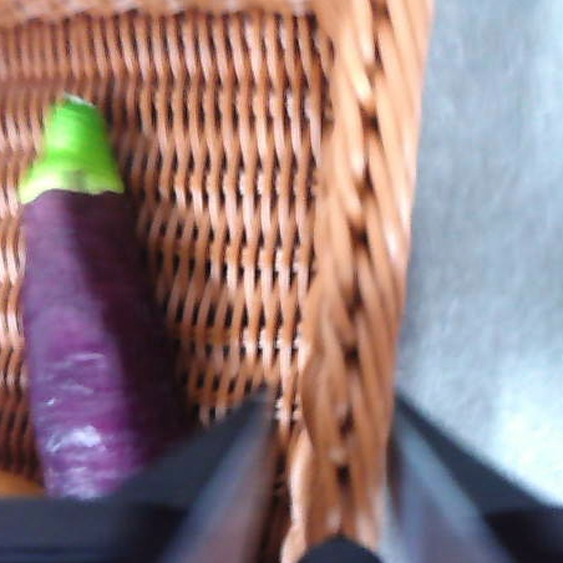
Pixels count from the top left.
Cam-frame gripper up/down to face the brown wicker basket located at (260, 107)	Up.
lateral correction for the brown wicker basket	Left.
forward reach from the gripper tips to the brown wicker basket	0.05 m.
